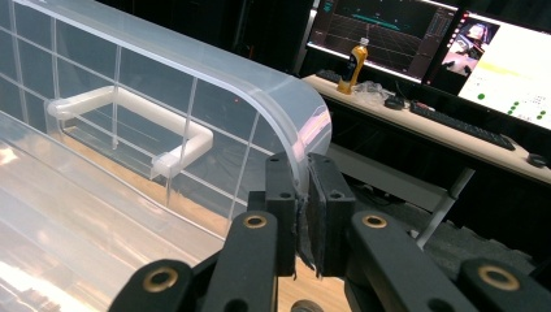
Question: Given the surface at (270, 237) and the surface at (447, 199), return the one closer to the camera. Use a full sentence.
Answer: Depth-wise, of the surface at (270, 237) and the surface at (447, 199), the nearer is the surface at (270, 237).

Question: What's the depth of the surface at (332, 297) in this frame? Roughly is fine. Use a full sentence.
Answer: Seen from the camera, the surface at (332, 297) lies at a depth of 15 inches.

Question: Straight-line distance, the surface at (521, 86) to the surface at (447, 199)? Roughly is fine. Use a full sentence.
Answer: The surface at (447, 199) lies at a distance from the surface at (521, 86) of about 23 inches.

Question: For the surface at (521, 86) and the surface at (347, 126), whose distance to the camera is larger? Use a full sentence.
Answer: When the surface at (521, 86) and the surface at (347, 126) are compared by camera distance, the farther is the surface at (347, 126).

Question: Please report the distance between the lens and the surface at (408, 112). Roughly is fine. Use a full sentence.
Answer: The surface at (408, 112) appears at a camera distance of 47 inches.

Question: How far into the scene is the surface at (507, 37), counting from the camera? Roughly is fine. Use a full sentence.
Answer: The depth of the surface at (507, 37) is 45 inches.

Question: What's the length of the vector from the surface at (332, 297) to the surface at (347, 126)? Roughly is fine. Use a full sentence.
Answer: A string stretched from the surface at (332, 297) to the surface at (347, 126) would measure 57 inches.

